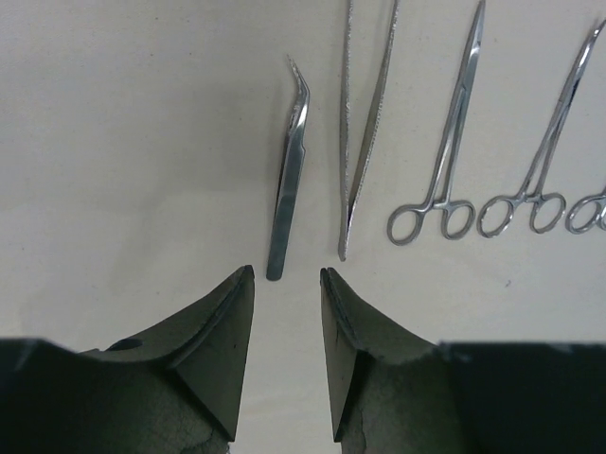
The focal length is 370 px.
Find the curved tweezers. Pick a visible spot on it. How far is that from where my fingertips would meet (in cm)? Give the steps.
Where the fingertips would meet: pixel (288, 274), depth ≈ 14.9 cm
Curved tweezers: pixel (294, 158), depth ≈ 18.2 cm
Ahead = object depth - fingertip depth = 18.2 - 14.9 = 3.3 cm
Right of the fingertips ≈ 0.2 cm
Down from the fingertips ≈ -5.3 cm
Distance = √(ahead² + right² + down²) = √(3.3² + 0.2² + (-5.3)²) = 6.2 cm
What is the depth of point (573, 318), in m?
0.306
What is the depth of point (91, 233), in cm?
17.7
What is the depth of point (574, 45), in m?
0.188
